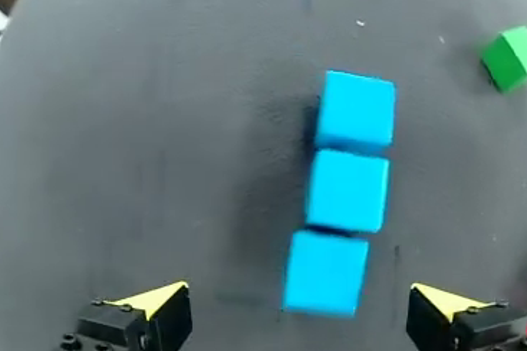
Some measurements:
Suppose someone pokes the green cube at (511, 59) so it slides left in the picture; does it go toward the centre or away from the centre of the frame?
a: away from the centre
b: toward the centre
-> b: toward the centre
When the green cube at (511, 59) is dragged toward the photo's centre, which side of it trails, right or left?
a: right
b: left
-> a: right
